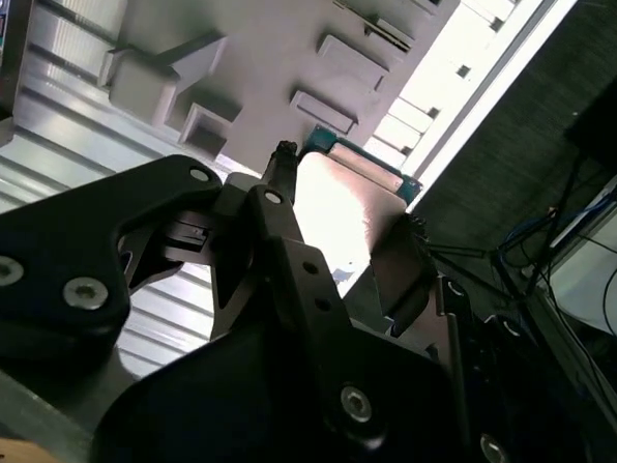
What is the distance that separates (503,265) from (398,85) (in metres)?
1.08

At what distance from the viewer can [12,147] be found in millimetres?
386

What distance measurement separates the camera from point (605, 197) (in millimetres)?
1009

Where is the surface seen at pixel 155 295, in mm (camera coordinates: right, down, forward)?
(-176, 74, 475)

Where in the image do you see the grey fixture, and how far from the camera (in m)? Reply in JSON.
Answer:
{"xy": [264, 45], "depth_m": 0.323}

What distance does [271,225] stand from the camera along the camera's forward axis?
0.319 feet

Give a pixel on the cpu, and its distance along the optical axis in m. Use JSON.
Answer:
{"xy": [341, 210], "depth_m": 0.146}

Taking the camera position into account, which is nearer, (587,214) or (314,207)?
(314,207)

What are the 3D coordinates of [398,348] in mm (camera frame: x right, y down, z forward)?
(19, 24, 86)

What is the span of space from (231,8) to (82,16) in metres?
0.12

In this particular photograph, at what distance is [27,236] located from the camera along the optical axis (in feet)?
0.22

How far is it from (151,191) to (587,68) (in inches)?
53.02

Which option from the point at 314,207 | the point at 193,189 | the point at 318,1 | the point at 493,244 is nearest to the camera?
the point at 193,189

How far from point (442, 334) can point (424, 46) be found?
285 mm

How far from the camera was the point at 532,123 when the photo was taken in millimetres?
1176

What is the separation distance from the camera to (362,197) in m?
0.14

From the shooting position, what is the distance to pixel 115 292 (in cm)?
6.7

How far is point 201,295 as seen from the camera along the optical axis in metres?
0.47

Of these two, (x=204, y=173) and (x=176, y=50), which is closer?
(x=204, y=173)
